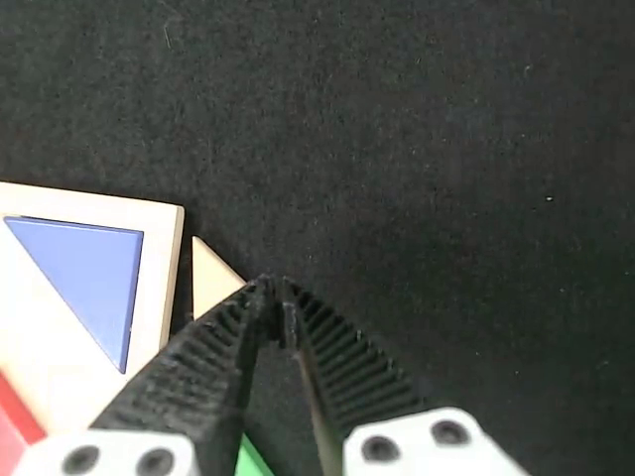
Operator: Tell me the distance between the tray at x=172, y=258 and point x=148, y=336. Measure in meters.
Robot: ~0.028 m
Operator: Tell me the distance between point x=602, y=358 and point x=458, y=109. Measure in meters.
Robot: ~0.101 m
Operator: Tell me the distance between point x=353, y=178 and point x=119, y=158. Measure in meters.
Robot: ~0.085 m
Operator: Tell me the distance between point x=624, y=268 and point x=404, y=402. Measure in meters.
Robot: ~0.119 m
